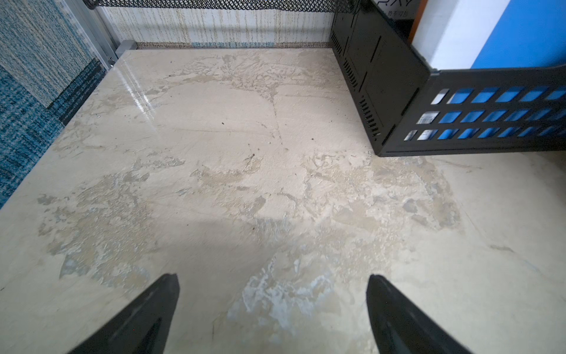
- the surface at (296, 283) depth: 14.9cm
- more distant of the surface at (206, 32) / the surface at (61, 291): the surface at (206, 32)
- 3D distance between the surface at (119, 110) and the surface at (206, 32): 20.2cm
